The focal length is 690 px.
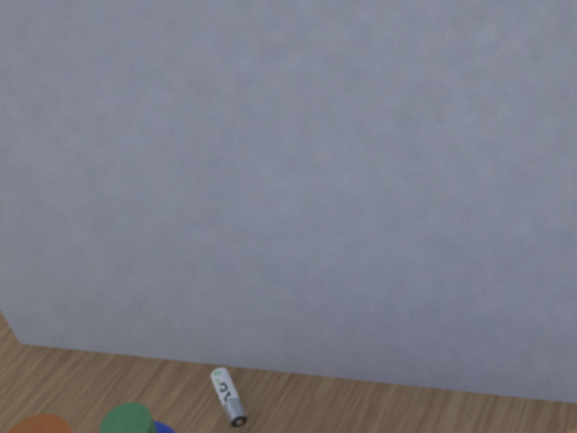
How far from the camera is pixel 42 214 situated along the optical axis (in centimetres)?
50.4

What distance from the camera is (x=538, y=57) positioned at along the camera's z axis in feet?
1.11

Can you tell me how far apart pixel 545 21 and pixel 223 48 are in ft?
0.55

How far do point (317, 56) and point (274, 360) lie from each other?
0.924 ft

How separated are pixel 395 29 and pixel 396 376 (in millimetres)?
296

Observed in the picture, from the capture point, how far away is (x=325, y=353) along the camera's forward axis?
1.776ft

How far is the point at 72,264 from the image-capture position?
1.758 feet

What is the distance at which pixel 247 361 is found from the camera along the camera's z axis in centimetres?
57.2

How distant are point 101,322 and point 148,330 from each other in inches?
1.60

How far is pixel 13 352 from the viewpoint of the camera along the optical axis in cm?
62.3

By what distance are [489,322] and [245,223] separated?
7.19 inches

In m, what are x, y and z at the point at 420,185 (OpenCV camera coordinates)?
(0.079, -0.019, 0.410)

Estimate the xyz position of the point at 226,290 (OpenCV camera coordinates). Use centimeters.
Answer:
(-4.6, 5.5, 51.6)

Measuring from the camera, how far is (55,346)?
62.1 cm

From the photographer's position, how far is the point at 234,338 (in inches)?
21.84

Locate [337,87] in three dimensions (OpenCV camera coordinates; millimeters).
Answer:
(27, -70, 378)

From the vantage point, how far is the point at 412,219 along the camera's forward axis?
16.90 inches

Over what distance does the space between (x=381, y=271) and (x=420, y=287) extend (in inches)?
1.13
